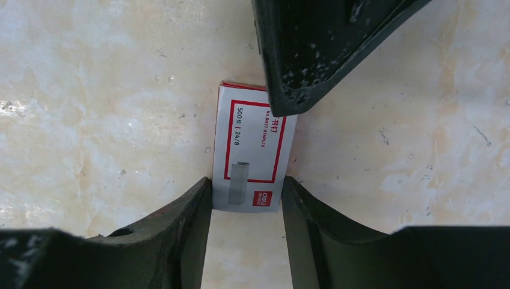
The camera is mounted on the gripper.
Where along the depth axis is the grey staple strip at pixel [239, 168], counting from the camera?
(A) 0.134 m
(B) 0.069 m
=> A
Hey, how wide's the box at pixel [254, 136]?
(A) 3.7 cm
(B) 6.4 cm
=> A
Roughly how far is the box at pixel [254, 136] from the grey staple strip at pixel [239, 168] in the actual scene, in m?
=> 0.019 m
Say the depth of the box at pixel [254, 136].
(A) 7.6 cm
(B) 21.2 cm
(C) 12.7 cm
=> C
